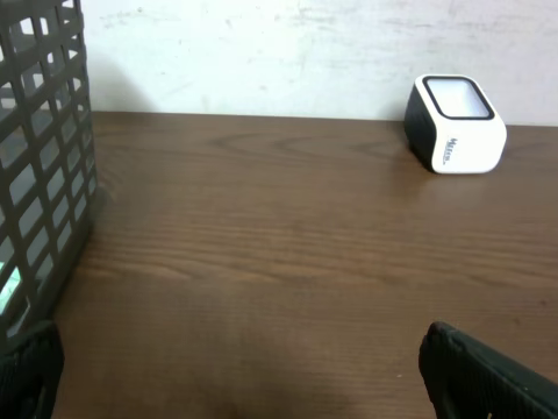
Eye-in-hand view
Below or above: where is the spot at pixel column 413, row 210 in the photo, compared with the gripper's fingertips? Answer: Above
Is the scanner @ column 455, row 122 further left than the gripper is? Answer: Nope
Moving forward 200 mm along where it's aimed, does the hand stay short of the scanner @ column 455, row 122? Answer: Yep
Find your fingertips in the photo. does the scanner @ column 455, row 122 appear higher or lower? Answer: Higher
